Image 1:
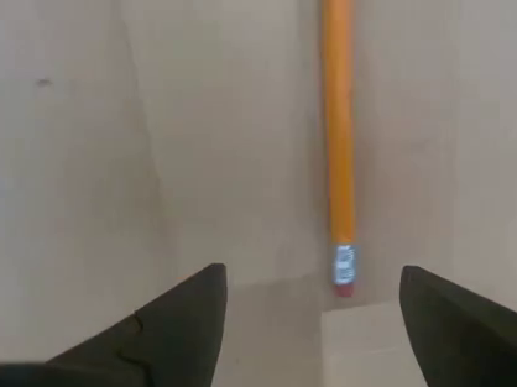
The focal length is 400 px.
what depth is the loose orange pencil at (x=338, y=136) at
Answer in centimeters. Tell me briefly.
Around 11.7 centimetres.

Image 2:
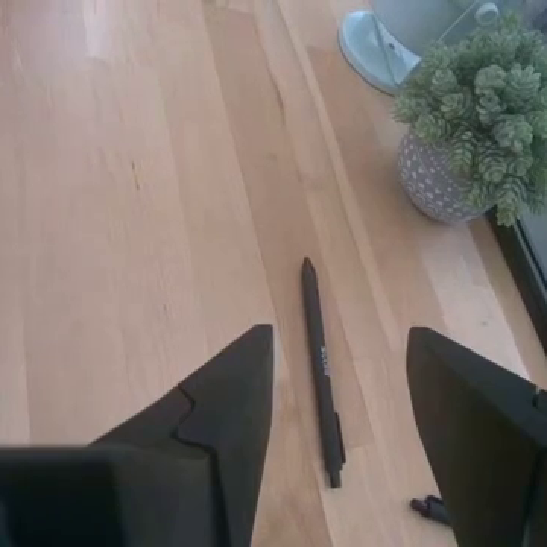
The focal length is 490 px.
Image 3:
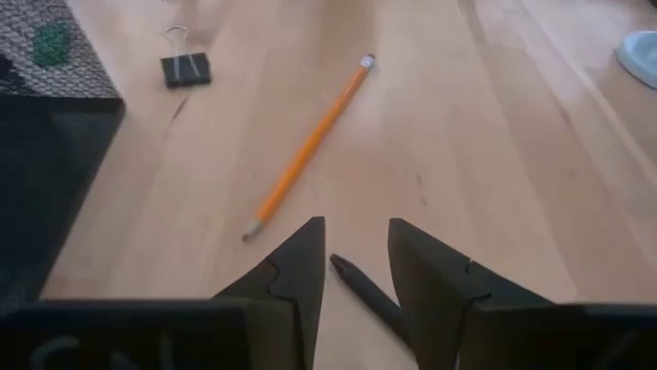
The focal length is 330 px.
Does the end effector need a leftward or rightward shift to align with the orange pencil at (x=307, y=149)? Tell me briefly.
Left.

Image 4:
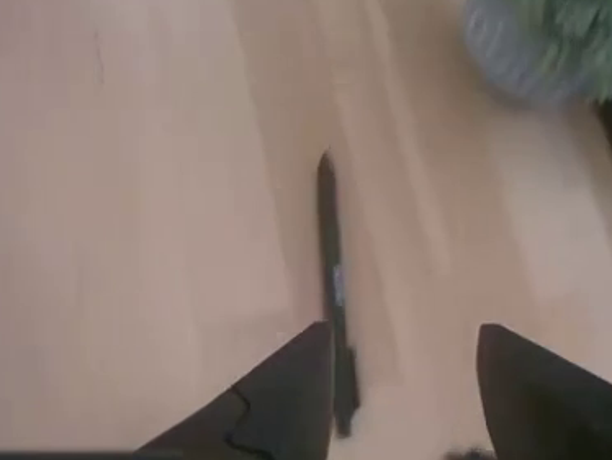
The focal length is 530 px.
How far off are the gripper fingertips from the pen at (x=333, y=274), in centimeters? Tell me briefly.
roughly 15.6 centimetres

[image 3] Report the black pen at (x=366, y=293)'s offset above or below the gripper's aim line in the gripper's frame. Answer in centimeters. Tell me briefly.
A correction of 5.0 centimetres down.

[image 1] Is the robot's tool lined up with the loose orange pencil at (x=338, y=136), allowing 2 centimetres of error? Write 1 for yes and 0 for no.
0

